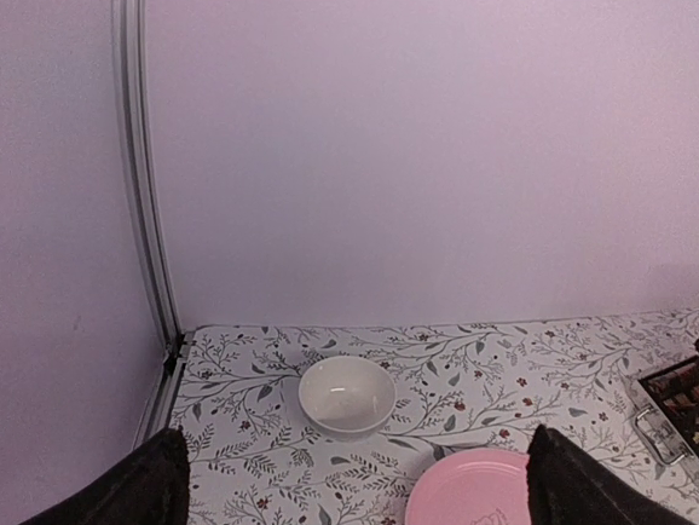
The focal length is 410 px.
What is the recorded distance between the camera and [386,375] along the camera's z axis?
498 mm

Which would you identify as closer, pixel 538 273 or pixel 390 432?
pixel 390 432

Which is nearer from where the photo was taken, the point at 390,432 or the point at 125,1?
the point at 125,1

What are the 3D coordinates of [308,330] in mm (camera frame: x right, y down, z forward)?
(-64, 109, 649)

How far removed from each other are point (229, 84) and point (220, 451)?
442mm

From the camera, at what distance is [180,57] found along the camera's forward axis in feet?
1.389

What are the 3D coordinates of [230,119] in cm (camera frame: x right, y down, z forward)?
(-14.7, -17.5, 47.1)

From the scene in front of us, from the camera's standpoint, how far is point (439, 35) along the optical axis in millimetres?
434

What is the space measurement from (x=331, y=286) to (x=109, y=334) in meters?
0.324

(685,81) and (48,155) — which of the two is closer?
(48,155)

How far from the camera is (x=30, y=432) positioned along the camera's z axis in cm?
26.4

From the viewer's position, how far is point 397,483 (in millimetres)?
431

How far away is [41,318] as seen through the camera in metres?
0.299

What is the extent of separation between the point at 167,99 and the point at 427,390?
0.518 metres

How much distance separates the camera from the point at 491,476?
42.6 centimetres

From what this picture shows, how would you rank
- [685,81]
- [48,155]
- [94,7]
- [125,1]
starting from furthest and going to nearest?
[685,81] → [125,1] → [94,7] → [48,155]

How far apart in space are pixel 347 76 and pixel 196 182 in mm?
237

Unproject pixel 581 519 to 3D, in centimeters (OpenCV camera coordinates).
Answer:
(4.8, 5.4, 6.5)

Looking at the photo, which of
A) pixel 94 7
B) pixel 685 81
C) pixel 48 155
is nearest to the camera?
pixel 48 155

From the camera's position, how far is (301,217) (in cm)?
55.2

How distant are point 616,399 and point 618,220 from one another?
0.297 m

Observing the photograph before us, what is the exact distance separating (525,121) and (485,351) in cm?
35.8

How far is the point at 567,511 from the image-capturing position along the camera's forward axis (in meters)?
0.074
